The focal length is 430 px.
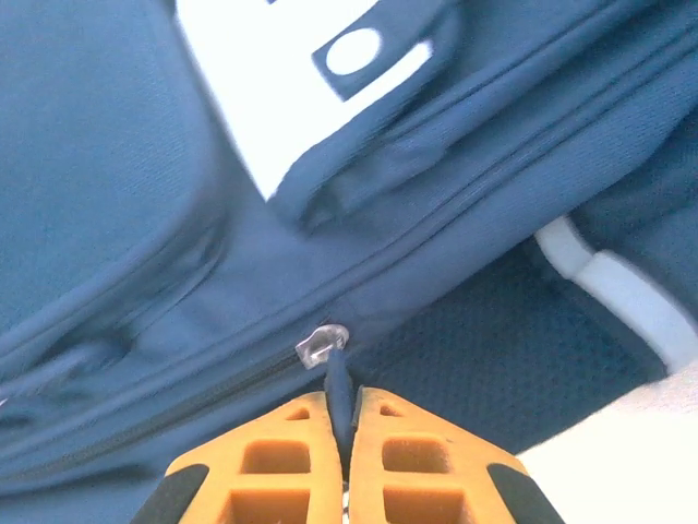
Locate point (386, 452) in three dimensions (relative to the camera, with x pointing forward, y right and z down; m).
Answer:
(0.070, 0.007, 0.032)

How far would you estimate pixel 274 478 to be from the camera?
6.0 cm

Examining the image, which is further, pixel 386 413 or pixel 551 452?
pixel 551 452

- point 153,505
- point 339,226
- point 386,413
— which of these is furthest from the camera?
point 339,226

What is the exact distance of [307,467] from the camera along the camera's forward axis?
71mm

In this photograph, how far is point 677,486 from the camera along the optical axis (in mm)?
130

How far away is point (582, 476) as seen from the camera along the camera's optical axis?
0.458ft

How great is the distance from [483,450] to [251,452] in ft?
0.121

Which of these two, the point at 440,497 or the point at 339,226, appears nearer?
the point at 440,497

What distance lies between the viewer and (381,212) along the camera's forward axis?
0.113 metres

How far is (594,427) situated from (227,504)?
13.3 centimetres

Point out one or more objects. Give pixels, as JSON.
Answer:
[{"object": "silver slider", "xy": [322, 344]}]

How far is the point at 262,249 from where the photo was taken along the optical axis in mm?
124

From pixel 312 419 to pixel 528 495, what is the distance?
37 mm

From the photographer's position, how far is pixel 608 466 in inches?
5.42

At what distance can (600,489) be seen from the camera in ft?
0.449

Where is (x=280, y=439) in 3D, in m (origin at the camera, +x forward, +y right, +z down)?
(0.071, -0.011, 0.030)

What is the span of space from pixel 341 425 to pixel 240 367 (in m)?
0.059
